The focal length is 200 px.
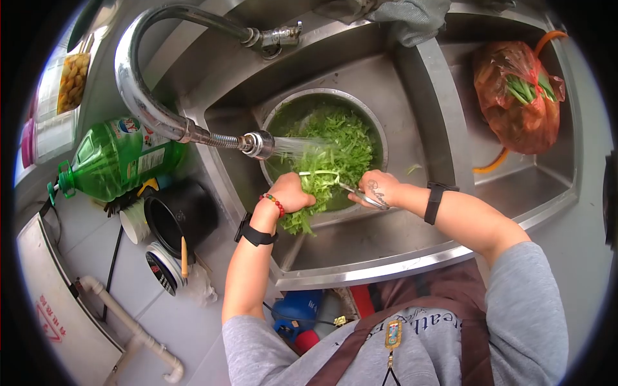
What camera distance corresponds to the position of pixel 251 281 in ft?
1.017

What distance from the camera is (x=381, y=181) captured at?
366mm

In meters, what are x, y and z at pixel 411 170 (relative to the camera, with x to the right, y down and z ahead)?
(0.313, -0.101, 0.598)

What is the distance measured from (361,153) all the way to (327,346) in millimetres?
487

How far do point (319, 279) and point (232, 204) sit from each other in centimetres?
32.8

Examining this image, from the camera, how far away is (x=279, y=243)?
2.077 feet

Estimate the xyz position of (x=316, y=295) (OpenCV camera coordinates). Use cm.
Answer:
(0.1, 67.6, 131.0)

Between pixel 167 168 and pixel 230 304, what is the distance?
18.13 inches

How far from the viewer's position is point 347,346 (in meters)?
0.227

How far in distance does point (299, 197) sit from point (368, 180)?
0.138 metres

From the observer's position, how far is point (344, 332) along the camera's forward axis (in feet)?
0.918

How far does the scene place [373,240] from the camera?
570mm

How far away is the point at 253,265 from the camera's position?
317 mm

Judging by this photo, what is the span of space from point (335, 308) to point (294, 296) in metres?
0.531

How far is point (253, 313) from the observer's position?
30.7 centimetres

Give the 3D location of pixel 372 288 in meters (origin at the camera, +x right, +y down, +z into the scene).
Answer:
(0.189, 0.294, 0.603)

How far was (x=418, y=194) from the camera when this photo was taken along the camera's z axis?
31.7cm

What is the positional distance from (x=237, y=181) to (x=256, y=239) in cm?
32.1
